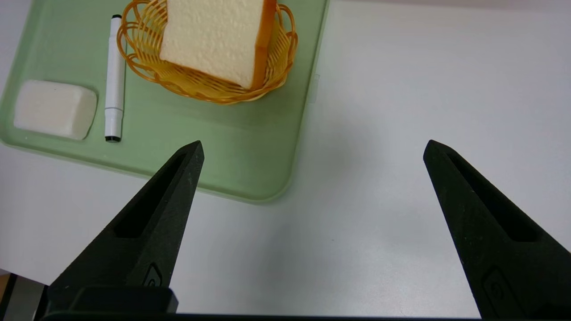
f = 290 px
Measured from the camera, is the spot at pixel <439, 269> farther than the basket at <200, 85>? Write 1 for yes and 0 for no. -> 0
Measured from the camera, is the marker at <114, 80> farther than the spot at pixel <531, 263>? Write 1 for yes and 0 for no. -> 1
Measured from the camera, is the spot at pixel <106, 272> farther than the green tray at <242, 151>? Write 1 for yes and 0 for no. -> 0
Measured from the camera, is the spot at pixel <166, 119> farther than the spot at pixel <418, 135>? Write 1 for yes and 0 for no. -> 1
